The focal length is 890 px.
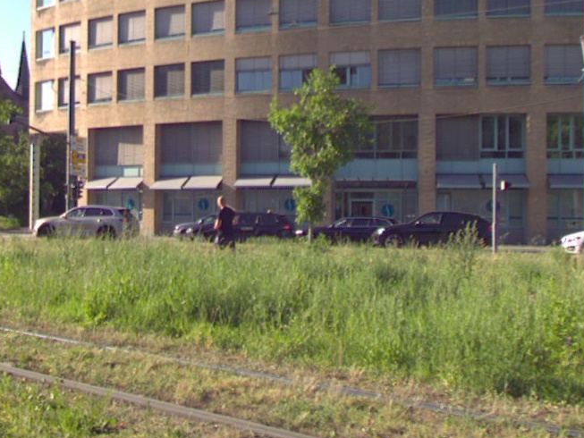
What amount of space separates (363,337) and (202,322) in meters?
1.78

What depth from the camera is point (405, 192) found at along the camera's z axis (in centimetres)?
4982

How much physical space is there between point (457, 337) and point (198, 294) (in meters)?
2.83

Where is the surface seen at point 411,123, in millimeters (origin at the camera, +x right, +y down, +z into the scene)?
(6288, -5087, 50292)

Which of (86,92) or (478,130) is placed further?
(86,92)

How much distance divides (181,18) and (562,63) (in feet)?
69.7

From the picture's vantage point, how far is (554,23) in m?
49.4

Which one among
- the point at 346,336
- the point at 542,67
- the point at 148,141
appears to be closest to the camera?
the point at 346,336

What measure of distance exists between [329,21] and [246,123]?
23.8 feet

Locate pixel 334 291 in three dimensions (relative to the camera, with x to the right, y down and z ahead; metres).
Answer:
(0.48, 0.87, 11.25)

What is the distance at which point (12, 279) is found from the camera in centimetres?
1360

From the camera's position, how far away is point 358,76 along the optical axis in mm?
50405

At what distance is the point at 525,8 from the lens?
181ft

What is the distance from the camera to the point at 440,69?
49.7m

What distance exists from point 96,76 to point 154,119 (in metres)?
5.68

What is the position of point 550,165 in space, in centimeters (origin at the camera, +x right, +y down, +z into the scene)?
(1329, -280, 5008)

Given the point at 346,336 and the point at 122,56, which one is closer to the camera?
the point at 346,336

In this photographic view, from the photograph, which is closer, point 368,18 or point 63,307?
point 63,307

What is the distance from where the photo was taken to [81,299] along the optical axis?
11.2m

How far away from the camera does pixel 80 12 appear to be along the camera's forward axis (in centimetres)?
5701

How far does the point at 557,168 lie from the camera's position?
5007 cm

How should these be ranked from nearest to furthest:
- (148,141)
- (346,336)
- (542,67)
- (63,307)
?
1. (346,336)
2. (63,307)
3. (542,67)
4. (148,141)

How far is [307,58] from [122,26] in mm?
12711
